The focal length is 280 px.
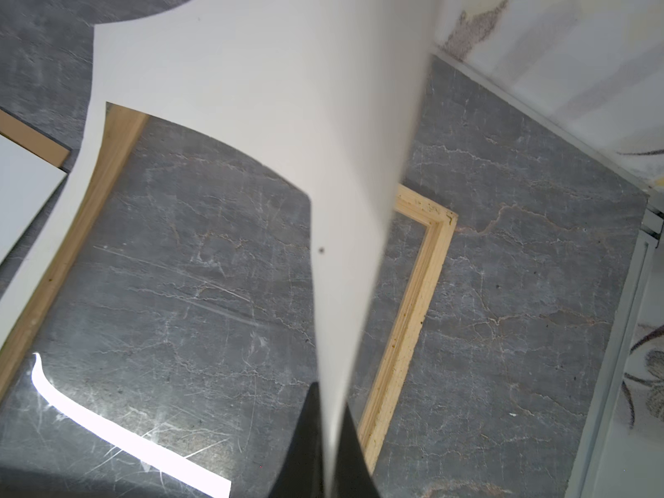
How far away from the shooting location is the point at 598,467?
36.4 centimetres

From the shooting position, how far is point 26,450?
23.0cm

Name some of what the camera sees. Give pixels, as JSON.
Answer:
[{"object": "white windowed mat board", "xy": [261, 86]}]

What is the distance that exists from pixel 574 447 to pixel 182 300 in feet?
1.47

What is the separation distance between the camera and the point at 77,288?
0.790 feet

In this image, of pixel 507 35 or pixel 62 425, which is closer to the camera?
pixel 62 425

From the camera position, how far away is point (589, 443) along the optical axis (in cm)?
34.3

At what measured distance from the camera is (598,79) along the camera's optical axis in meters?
0.31

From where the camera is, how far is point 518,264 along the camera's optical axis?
0.33 meters

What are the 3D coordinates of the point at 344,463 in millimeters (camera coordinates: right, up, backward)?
(3, -43, -62)

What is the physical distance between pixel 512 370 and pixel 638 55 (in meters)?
0.32

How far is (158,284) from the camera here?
0.834 ft

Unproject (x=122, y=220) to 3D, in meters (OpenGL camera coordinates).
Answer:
(-0.191, 0.024, -0.250)

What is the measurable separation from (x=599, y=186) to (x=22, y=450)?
644 mm

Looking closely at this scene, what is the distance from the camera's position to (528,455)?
1.050ft

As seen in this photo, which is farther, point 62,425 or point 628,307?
point 628,307

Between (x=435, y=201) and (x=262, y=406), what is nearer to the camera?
(x=262, y=406)

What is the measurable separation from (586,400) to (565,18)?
1.268 ft
